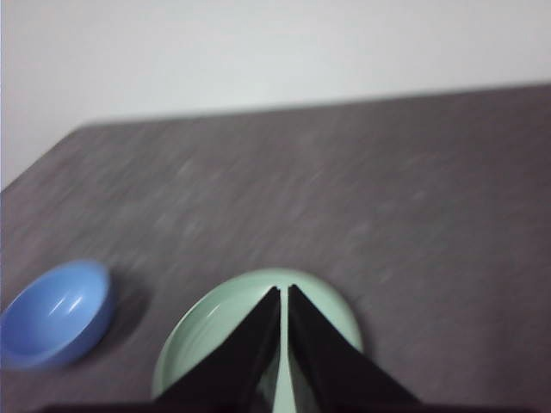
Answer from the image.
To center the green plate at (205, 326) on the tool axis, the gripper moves 8.6 centimetres left and 20.9 centimetres down.
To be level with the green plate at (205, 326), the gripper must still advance 24.9 centimetres.
